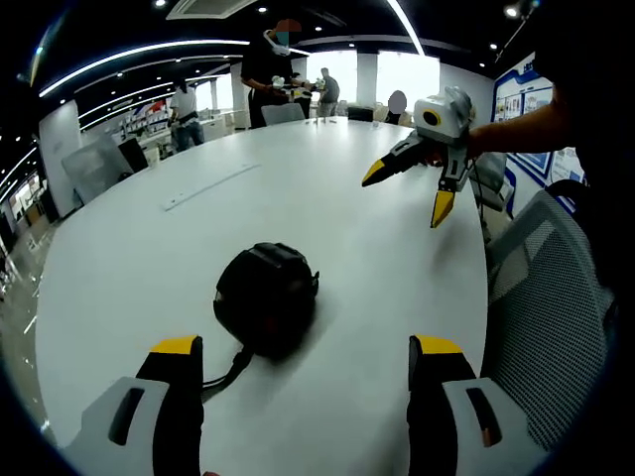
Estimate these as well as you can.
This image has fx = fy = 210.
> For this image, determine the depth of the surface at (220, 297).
13.6 centimetres.
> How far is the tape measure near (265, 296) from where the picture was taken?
13.2 centimetres.
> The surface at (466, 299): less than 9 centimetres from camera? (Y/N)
N.
